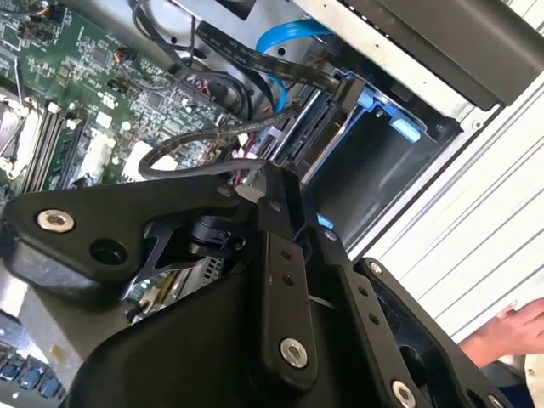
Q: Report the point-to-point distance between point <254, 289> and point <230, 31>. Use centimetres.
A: about 18.5 centimetres
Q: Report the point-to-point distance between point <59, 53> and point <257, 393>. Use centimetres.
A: about 35.1 centimetres
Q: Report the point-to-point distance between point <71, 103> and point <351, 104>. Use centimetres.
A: about 28.7 centimetres
